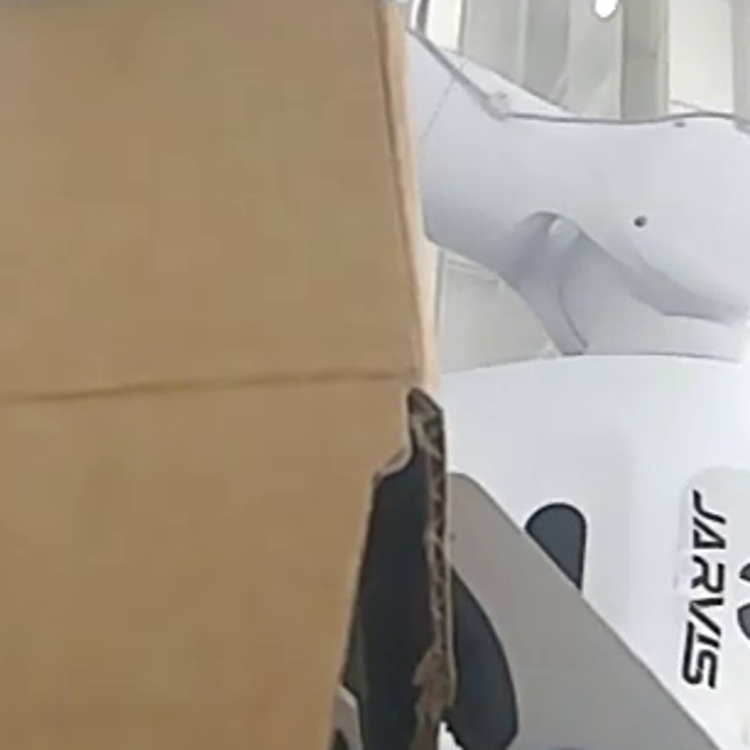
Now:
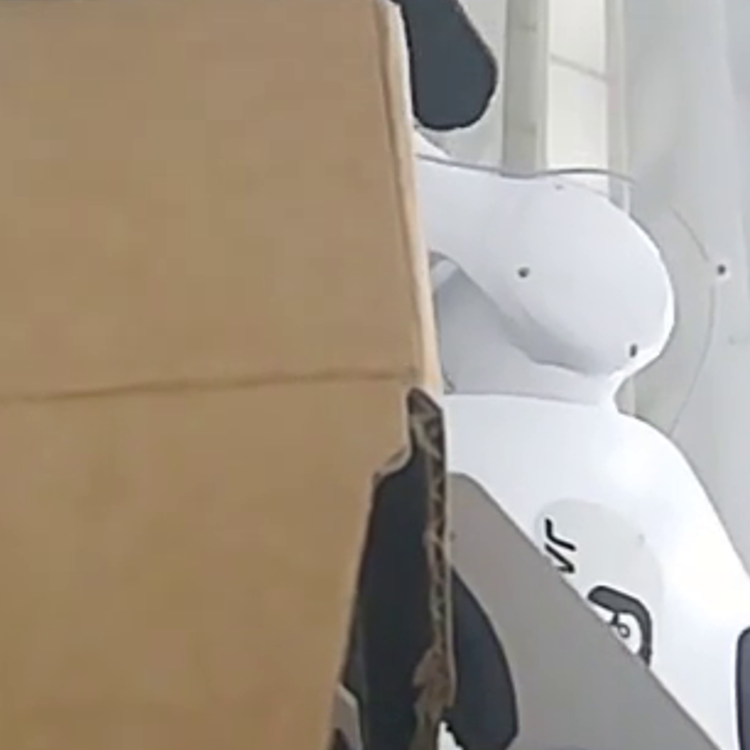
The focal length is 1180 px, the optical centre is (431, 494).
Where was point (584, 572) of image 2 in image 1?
[740, 547]
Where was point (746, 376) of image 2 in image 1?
out of view
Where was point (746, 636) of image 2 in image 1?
out of view
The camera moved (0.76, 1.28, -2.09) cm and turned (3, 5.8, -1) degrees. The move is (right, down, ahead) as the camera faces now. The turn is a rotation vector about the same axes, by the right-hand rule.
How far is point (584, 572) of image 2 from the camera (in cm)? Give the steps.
In image 1: (740, 547)
Lens distortion: small
With the camera's turn undone = (740, 547) rotated by (-3, -5.8, 1) degrees = (615, 612)
Shift in y = 612 - 572 = 40 px
Pixels from centre = 612 - 494 = 118 px
Depth = (focal length * move down - pixels from centre * move ahead) / shift = (1180 * 1.28 - 118 * (-2.09)) / 40 = (1510.4 - (-246.62)) / 40 = 1757.02 / 40 = 43.9 cm
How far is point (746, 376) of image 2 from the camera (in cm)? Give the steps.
In image 1: out of view, so can't triangulate
Depth ~ 541.2 cm
